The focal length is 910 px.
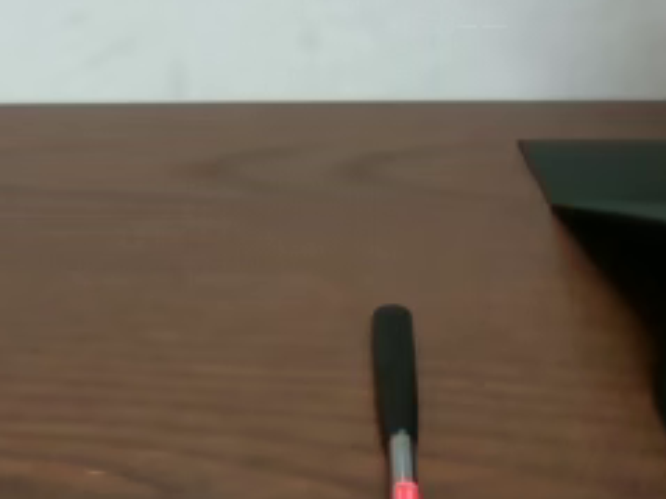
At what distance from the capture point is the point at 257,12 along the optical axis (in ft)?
1.863

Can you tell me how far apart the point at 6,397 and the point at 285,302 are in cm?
13.1

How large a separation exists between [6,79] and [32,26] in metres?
0.043

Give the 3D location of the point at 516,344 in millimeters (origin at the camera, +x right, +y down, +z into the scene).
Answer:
(77, 40, 399)

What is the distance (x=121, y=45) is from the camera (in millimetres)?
575

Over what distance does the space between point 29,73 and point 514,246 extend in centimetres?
33.4

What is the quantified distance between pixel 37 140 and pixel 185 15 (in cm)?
12.3

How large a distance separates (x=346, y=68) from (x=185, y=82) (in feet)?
0.348

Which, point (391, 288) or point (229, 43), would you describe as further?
point (229, 43)

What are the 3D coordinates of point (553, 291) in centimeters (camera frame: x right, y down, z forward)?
(10.0, 1.9, 43.3)

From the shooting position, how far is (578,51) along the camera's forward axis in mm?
590

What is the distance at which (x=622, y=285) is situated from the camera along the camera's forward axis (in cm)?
44.0

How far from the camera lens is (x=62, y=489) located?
0.315 m

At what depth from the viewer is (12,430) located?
33.8 cm

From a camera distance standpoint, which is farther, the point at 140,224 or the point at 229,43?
the point at 229,43

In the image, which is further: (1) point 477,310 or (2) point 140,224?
(2) point 140,224

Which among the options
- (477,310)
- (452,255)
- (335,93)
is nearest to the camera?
(477,310)

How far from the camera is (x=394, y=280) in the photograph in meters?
0.437

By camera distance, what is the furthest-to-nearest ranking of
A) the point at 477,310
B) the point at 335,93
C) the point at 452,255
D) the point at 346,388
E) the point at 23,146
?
1. the point at 335,93
2. the point at 23,146
3. the point at 452,255
4. the point at 477,310
5. the point at 346,388

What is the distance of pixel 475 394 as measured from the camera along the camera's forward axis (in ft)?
1.212

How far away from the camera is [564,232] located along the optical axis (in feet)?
1.566

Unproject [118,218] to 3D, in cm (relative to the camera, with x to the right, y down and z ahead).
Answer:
(-11.6, -1.6, 47.8)

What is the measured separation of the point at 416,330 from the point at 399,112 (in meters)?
0.232
